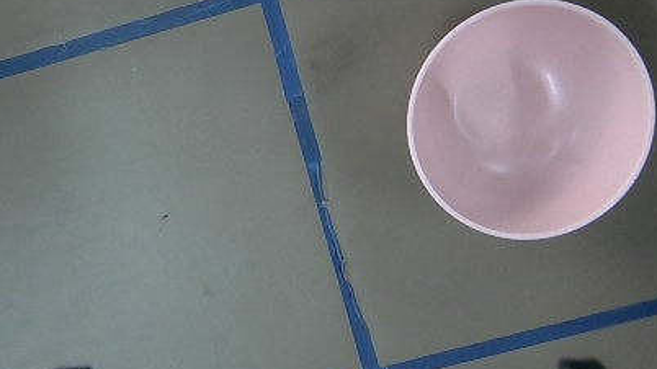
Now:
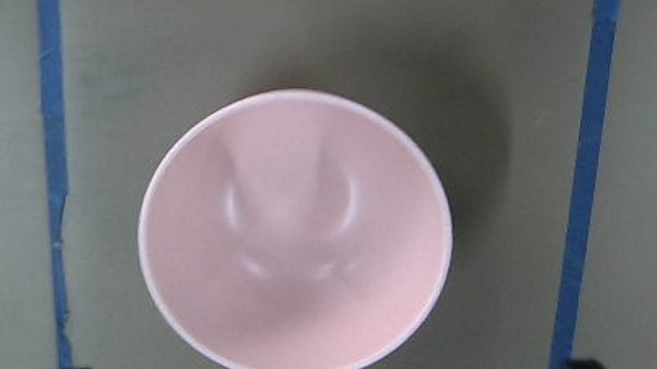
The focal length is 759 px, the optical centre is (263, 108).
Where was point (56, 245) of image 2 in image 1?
[322, 205]
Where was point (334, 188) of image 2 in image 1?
[531, 91]
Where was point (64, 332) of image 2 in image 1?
[344, 276]
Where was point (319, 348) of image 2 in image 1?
[566, 212]
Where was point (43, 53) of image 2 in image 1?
[278, 53]
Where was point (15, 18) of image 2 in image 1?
[251, 33]
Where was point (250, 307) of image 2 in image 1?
[496, 202]
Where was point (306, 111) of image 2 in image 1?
[495, 34]
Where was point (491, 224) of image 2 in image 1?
out of view
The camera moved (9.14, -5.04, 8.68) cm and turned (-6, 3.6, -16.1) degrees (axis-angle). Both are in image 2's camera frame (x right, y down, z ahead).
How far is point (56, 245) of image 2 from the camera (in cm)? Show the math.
In image 1: (322, 205)
Lens distortion: small
Without the rotation = (322, 205) rotated by (6, -3.6, 16.1) degrees = (257, 132)
Parallax in x = 257 - 56 = 201 px
Pixels from centre = 257 - 263 = -6 px
Depth = (focal length * move right - pixels from centre * move ahead) / parallax = (759 * 9.14 - (-6) * 8.68) / 201 = (6937.26 - (-52.08)) / 201 = 6989.34 / 201 = 34.8 cm
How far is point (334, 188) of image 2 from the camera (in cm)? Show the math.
In image 1: (531, 91)
Lens distortion: small
Without the rotation = (531, 91) rotated by (6, -3.6, 16.1) degrees = (485, 81)
Parallax in x = 485 - 334 = 151 px
Pixels from centre = 485 - 263 = 222 px
Depth = (focal length * move right - pixels from centre * move ahead) / parallax = (759 * 9.14 - 222 * 8.68) / 151 = (6937.26 - 1926.96) / 151 = 5010.3 / 151 = 33.2 cm
